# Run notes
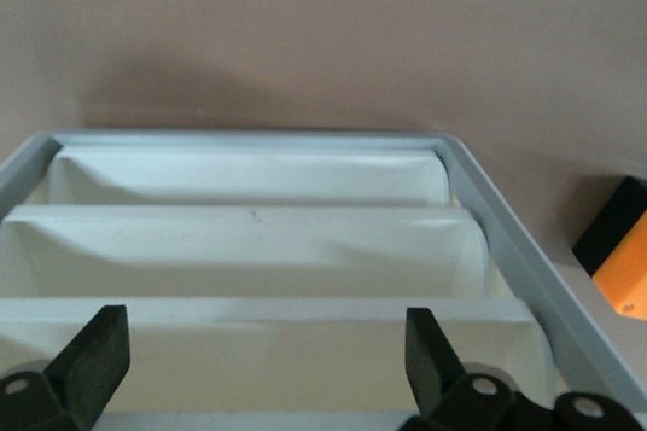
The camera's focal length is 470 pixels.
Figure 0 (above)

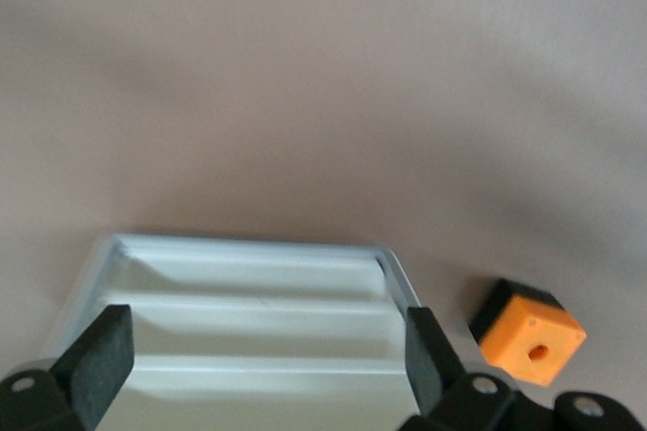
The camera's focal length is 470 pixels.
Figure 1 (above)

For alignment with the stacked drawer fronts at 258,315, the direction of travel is left.
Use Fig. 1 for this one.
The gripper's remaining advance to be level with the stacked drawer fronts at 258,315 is 23 centimetres.
